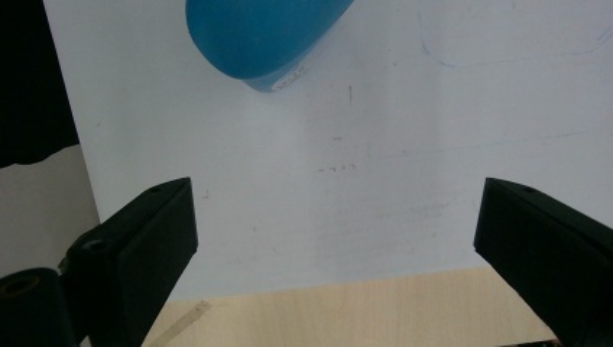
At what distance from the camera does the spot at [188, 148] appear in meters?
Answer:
0.275 m.
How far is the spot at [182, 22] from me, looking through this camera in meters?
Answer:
0.254 m.
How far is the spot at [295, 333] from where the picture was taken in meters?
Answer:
0.426 m.
